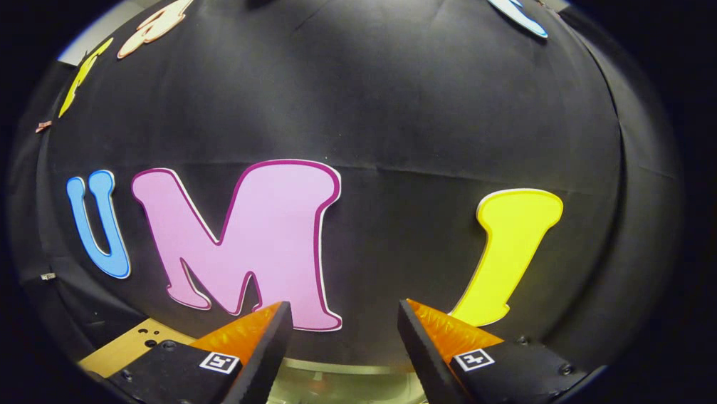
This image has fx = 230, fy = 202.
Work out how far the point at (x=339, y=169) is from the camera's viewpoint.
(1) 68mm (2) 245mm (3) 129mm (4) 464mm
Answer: 2
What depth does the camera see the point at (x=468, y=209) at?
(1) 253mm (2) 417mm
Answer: 1
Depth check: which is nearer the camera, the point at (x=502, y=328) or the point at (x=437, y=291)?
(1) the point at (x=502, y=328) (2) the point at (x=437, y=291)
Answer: 2
